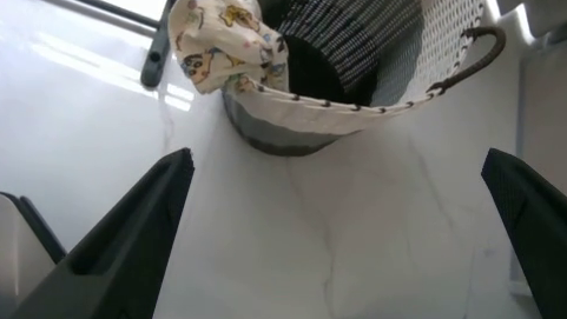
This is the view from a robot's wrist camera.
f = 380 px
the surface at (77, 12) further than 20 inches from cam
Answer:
Yes
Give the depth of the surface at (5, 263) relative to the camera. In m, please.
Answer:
The surface at (5, 263) sits about 0.512 meters away.
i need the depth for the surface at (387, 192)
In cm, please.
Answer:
The camera is 101.4 centimeters from the surface at (387, 192).
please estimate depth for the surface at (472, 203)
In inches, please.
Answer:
It's about 43.5 inches away.
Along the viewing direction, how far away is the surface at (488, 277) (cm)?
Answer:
108.2 centimeters, roughly.
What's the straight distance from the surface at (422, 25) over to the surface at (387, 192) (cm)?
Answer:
~44.2 centimeters
